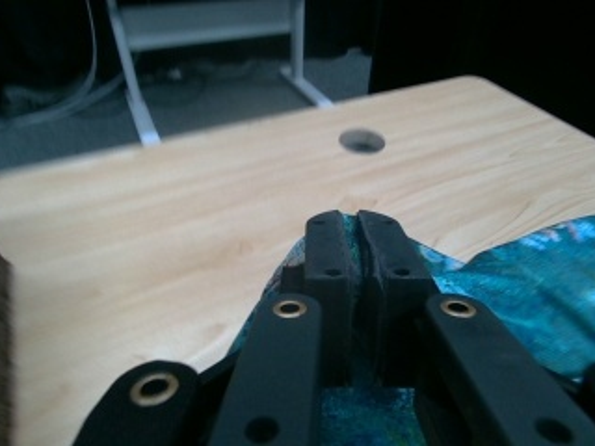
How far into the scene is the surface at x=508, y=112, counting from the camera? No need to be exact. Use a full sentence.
The surface at x=508, y=112 has a depth from the camera of 49 centimetres.

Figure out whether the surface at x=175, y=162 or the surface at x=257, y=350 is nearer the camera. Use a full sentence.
Of the surface at x=257, y=350 and the surface at x=175, y=162, nearest the camera position is the surface at x=257, y=350.

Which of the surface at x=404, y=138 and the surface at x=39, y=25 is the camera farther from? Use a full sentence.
Ranking the surface at x=404, y=138 and the surface at x=39, y=25 by depth, the farther comes out as the surface at x=39, y=25.

